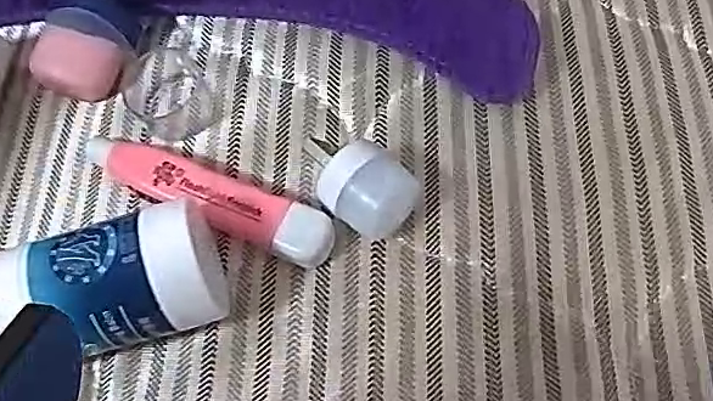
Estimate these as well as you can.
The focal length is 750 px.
### Between the claim that the round white cap located at (369, 188) is further left than the blue-and-white bottle located at (107, 277) and the claim that the blue-and-white bottle located at (107, 277) is further left than the round white cap located at (369, 188), which is mistaken, the first claim or the second claim?
Options: the second claim | the first claim
the first claim

### If we keep only the pixel columns to the right of the blue-and-white bottle located at (107, 277)'s center, is the round white cap located at (369, 188)'s center kept?
Options: yes | no
yes

### A horizontal line sweeps down the photo from the top edge. Which of the round white cap located at (369, 188) or the blue-and-white bottle located at (107, 277) does it touch first?
Options: the blue-and-white bottle | the round white cap
the round white cap

### Treated as a south-up map, would the blue-and-white bottle located at (107, 277) lie to the north of the round white cap located at (369, 188)?
Options: yes | no
yes

